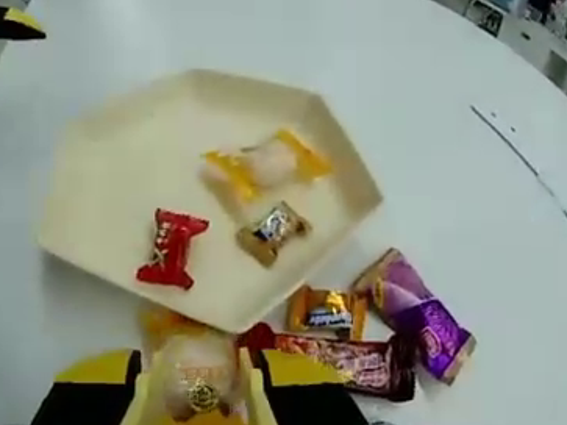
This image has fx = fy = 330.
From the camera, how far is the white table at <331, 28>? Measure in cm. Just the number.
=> 46.4
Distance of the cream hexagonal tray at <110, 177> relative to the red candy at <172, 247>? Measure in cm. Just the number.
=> 8.6
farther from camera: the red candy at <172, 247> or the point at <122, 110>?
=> point at <122, 110>
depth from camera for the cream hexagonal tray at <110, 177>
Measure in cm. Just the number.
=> 20.6
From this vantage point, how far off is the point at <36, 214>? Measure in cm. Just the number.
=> 18.3
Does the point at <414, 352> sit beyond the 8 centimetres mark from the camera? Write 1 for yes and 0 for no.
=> 1
